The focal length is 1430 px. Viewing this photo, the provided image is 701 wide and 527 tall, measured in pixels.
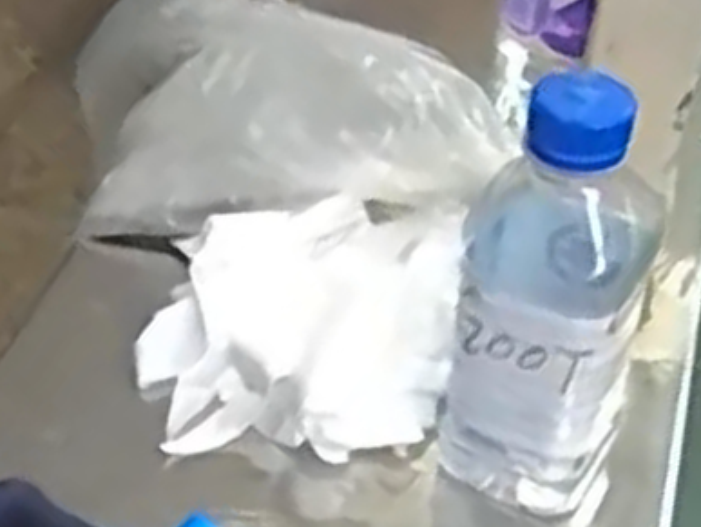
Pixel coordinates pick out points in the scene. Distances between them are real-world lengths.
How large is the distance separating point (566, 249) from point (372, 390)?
0.090 m

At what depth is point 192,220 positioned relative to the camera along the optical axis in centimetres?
61.9

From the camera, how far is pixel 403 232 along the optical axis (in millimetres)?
609

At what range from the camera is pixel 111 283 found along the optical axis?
617mm

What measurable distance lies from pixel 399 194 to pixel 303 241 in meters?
0.044

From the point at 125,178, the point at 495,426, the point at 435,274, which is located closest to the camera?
the point at 495,426

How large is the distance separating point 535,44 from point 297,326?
0.584ft

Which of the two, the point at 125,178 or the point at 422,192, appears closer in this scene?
the point at 422,192

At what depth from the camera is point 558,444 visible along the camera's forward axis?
1.625 ft

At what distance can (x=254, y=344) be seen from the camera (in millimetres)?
556

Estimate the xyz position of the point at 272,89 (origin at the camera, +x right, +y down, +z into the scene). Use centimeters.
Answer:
(-3.4, -7.5, 61.4)

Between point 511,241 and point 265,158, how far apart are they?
13.5 centimetres

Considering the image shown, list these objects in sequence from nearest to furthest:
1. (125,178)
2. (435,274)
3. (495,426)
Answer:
(495,426) → (435,274) → (125,178)

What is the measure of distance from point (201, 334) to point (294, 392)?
0.045m

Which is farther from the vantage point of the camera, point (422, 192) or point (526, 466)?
point (422, 192)

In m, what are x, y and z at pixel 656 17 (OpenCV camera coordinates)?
(0.104, -0.084, 0.497)

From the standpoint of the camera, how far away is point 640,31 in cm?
50.6

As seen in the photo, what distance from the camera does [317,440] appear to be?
525 millimetres

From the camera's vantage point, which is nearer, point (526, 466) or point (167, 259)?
point (526, 466)

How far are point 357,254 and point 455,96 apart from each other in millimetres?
76

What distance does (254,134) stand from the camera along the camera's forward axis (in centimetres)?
60.9

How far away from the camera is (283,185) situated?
0.608m

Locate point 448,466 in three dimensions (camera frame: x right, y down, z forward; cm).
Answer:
(3.6, 7.5, 53.1)
